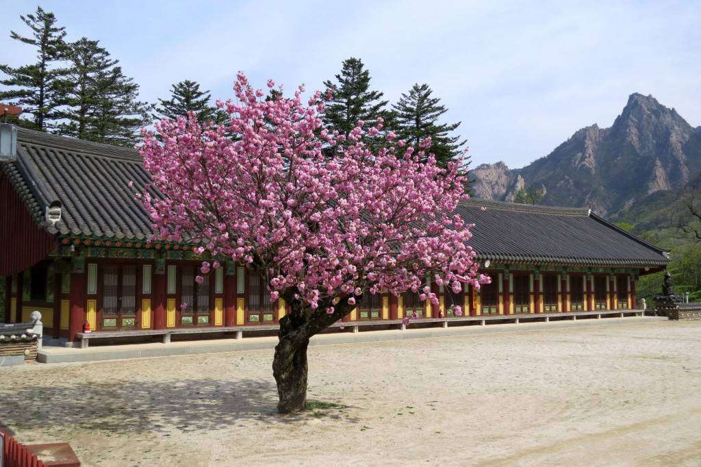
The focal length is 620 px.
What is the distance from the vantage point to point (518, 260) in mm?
27906

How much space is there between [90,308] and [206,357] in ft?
12.3

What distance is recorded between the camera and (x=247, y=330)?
20.9 m

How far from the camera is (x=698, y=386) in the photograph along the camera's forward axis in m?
12.7

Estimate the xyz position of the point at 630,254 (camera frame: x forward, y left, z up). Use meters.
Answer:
(35.53, -16.12, -1.20)

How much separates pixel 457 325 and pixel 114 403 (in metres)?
19.1

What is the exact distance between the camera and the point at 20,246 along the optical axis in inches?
741

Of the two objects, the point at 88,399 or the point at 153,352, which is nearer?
the point at 88,399

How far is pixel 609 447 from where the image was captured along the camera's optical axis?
26.6 ft

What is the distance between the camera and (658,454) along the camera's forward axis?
775cm

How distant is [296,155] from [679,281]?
5997 cm

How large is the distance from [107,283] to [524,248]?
19.3 m

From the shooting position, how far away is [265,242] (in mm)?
9070

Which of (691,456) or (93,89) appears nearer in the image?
(691,456)

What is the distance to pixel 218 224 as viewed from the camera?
9.37 metres

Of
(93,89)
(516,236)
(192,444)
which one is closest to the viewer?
(192,444)

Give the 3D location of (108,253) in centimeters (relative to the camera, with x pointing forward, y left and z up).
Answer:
(1811, 711, -59)

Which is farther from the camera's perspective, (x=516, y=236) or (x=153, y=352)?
(x=516, y=236)

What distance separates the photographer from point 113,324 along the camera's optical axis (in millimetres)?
18438

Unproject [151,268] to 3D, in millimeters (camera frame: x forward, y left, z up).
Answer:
(19391, 6257, -1109)

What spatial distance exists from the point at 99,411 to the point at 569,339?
18.4m

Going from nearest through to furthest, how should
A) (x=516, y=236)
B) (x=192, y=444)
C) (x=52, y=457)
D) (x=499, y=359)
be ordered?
(x=52, y=457) → (x=192, y=444) → (x=499, y=359) → (x=516, y=236)

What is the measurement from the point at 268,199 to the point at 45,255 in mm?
10803
